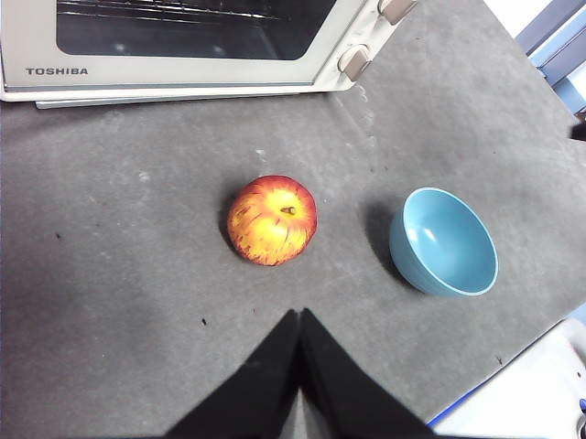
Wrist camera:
By what amount is the apple at (272,220) deeper than the point at (200,424)? Tell me briefly.
Something like 0.26 m.

Relative to the camera, is the point at (17,42) farther off than the bowl at (444,241)? (yes/no)
no

what is distance between the point at (207,155) and the point at (231,310)
Tell me briefly.
They're about 0.16 m apart.

Which one is closer up, the point at (306,205) or the point at (463,312)? Tell me briefly.
Pretty sure it's the point at (306,205).

Checking: how far is the point at (231,310) from my camera right now? Tell me briefly.
That's 0.34 m.

distance from camera to the point at (207,155)? Tell me briefly.
Its depth is about 0.41 m.

Give the depth of the point at (560,213) relative to the camera. Tell me briefly.
About 0.67 m.

what is distance between the apple at (272,220) and the bowl at (444,241)
Tell me briefly.
0.24 m or so.

